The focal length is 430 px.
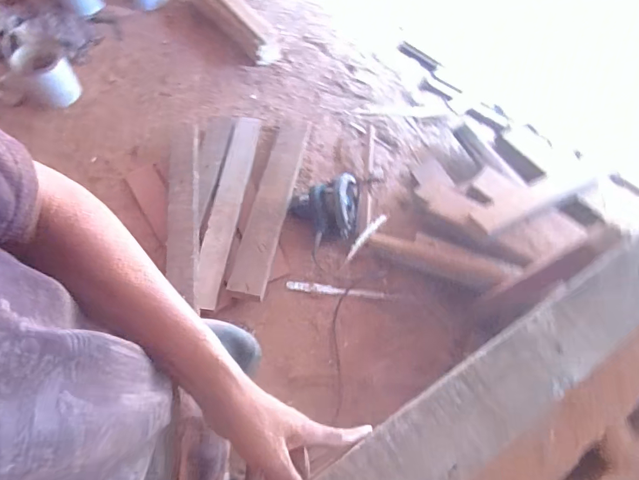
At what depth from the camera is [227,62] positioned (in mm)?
1678

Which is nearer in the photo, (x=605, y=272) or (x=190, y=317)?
(x=190, y=317)

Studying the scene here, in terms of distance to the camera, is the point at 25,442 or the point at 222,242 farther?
the point at 222,242

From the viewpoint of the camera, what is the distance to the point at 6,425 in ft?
0.65

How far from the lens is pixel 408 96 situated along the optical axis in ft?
5.24

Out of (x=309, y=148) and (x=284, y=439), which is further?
(x=309, y=148)

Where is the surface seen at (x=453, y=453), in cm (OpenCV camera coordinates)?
(13.6, 21.6, 43.7)

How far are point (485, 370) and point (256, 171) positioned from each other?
1155 millimetres

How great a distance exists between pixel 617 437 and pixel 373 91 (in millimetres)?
1332

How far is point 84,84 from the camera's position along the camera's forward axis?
1.58 meters

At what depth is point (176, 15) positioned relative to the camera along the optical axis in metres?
1.67

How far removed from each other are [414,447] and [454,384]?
0.275 feet

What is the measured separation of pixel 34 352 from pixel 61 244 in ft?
0.45

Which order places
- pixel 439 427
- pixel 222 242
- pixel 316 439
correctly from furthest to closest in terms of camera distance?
1. pixel 222 242
2. pixel 439 427
3. pixel 316 439

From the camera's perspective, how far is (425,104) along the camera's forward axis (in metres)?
1.58

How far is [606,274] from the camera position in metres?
0.60

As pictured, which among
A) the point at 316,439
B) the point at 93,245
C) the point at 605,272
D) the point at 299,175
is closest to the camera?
the point at 93,245

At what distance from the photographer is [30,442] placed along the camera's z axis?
0.21 metres

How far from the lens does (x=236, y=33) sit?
1.62 m

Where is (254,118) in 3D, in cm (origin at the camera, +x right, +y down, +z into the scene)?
(-23.7, -44.0, 153.3)

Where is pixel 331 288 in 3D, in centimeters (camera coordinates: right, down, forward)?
(3.9, 15.4, 134.3)

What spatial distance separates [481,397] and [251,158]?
3.759 ft

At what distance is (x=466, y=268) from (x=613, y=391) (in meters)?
0.67
